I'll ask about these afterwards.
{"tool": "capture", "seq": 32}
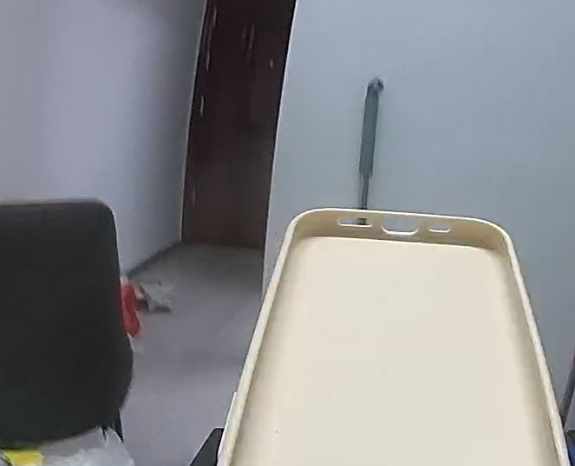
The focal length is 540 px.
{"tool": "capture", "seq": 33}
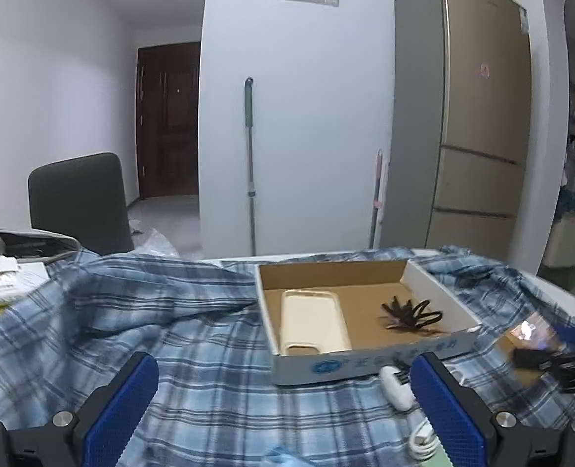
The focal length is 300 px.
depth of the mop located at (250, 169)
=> ~1.41 metres
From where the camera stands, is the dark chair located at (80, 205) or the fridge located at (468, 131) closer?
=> the dark chair
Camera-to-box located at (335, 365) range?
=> ~0.25 metres
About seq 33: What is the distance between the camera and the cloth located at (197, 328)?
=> ~0.33 metres
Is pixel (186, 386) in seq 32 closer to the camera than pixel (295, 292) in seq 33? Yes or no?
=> no
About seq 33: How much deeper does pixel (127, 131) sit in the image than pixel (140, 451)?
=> ~3.18 metres
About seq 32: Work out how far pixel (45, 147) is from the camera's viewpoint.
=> ~2.33 metres
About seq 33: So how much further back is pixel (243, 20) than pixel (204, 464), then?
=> ~1.01 metres
